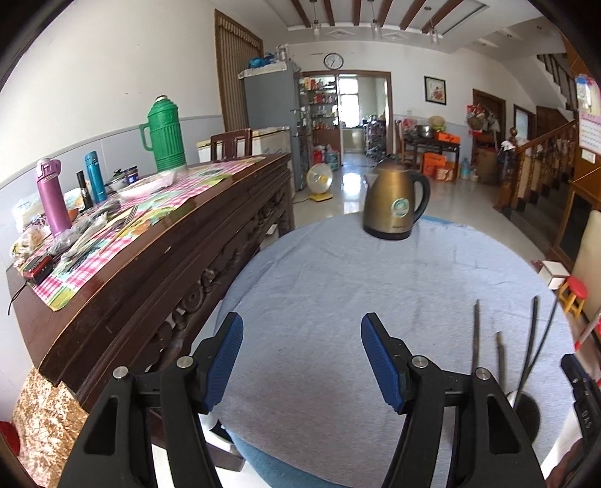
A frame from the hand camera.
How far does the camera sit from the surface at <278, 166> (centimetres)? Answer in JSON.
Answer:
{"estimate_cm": 80.8}
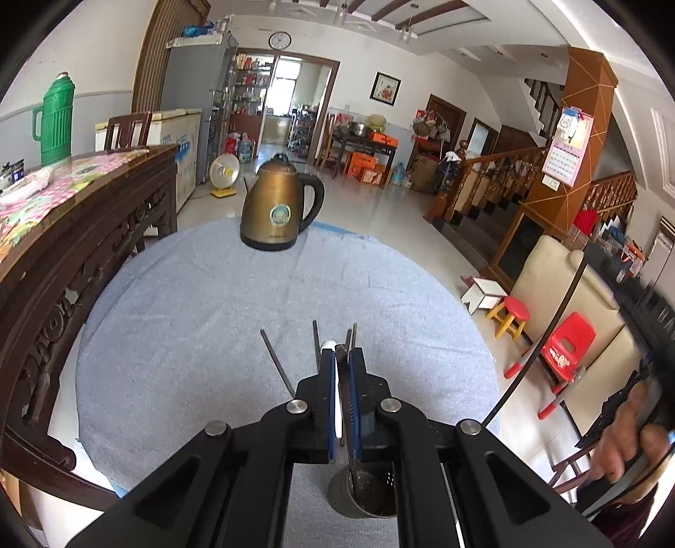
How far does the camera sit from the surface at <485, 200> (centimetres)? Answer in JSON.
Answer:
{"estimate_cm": 308.3}
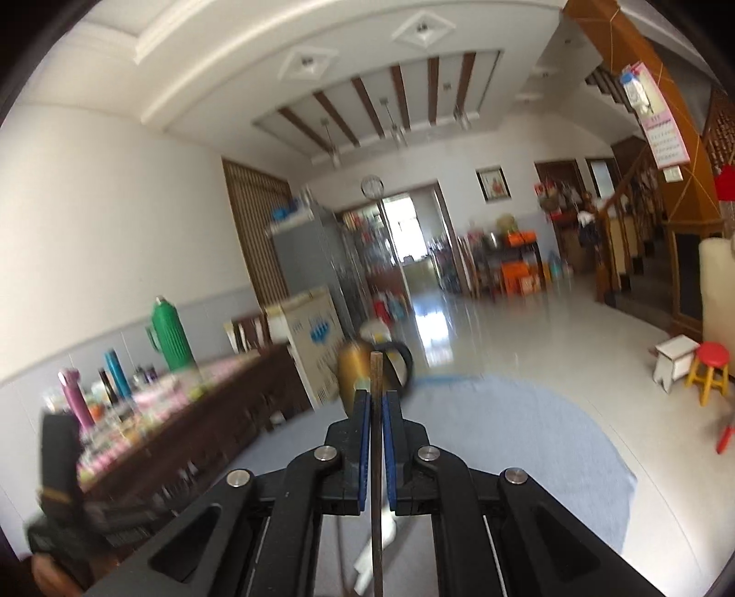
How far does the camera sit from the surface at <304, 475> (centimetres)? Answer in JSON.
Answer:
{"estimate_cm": 6.7}
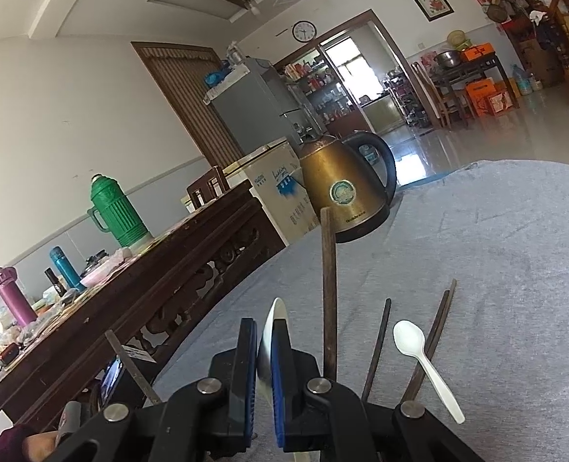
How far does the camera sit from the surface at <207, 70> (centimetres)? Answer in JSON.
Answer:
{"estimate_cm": 338.6}
